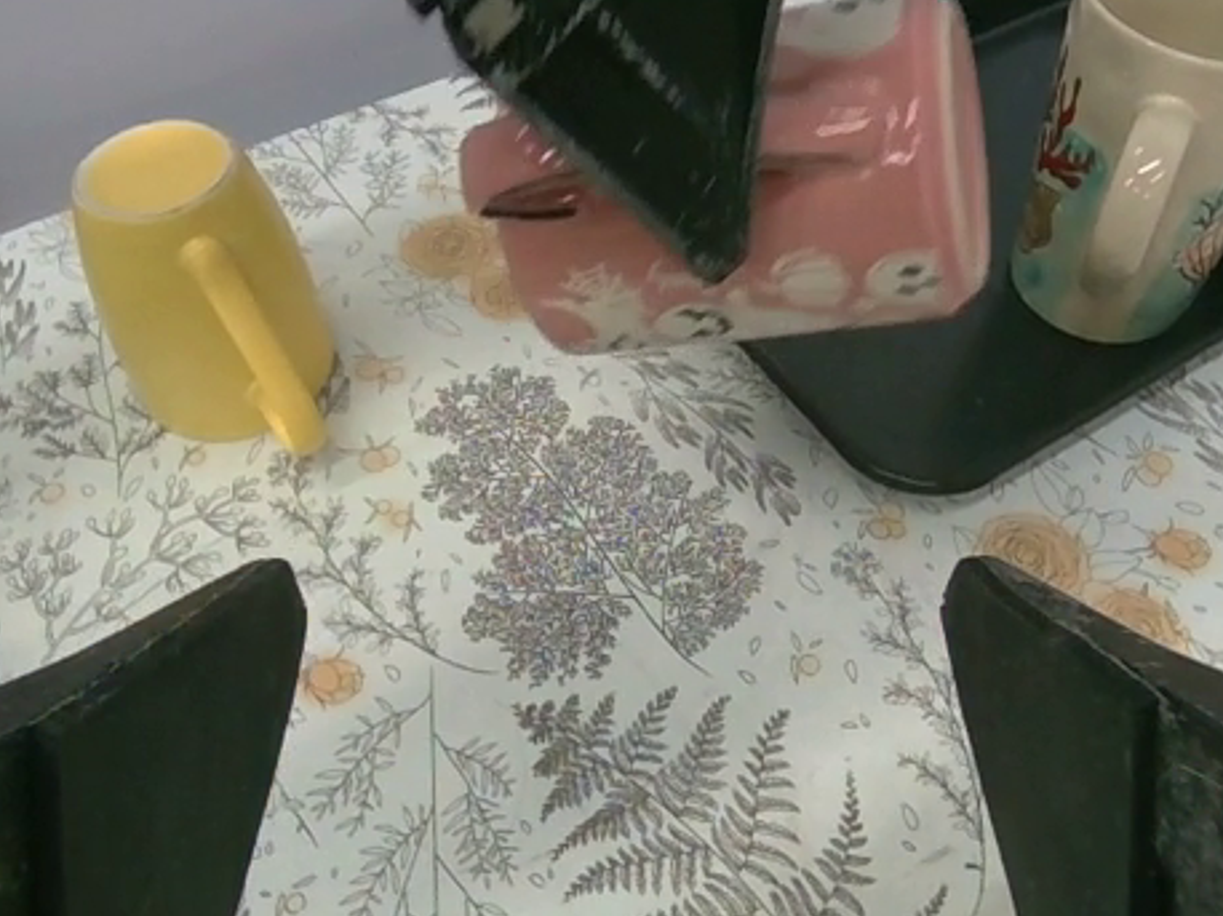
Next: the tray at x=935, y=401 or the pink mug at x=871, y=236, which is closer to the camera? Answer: The pink mug
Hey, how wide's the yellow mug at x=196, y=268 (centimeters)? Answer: Roughly 7.4 centimeters
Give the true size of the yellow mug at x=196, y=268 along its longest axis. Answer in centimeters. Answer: Roughly 11.9 centimeters
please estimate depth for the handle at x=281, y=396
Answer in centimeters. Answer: Roughly 40.8 centimeters
